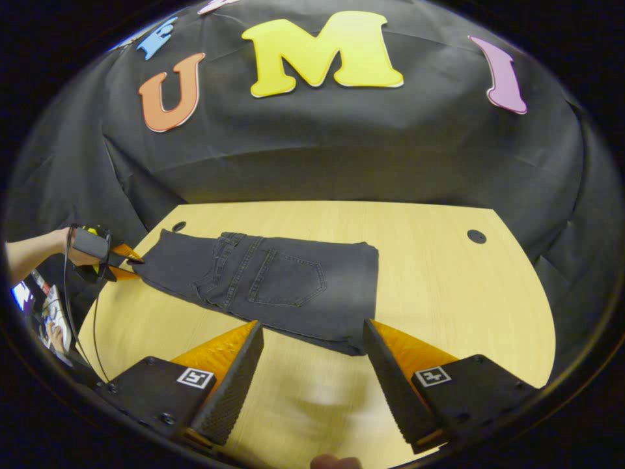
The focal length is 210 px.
[request] Now determine: the table seen at <448, 293> or pixel <193, 235>, which is farther from the camera?
[reply] Pixel <193, 235>
[request] How do the jeans seen at <265, 280> and pixel <146, 211> compare, which is closer to the camera?
[reply] The jeans seen at <265, 280>
[request] What's the length of the vector from pixel <146, 211> to the jeans seen at <265, 280>?
[reply] ~76.6 centimetres
[request] Checking: how far is pixel <215, 151> from my camera right now?
[reply] ~53.6 centimetres
[request] Camera distance of pixel <262, 114>?
[reply] ~43.8 centimetres
[request] depth from camera for pixel <353, 245>
[reply] ~39.0 centimetres
[request] Depth order question: does pixel <159, 353> come after pixel <344, 172> going away from the camera? Write 1 for yes and 0 for no.
[reply] 0
